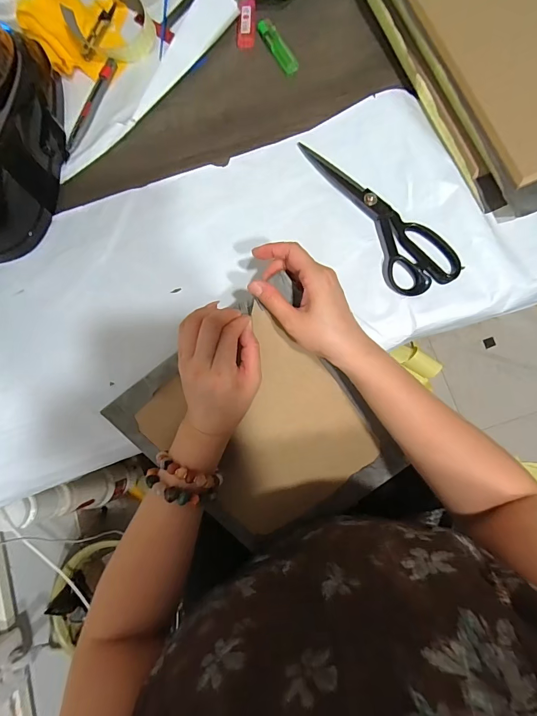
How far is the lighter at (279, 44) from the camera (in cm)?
48.6
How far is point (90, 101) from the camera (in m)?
0.478
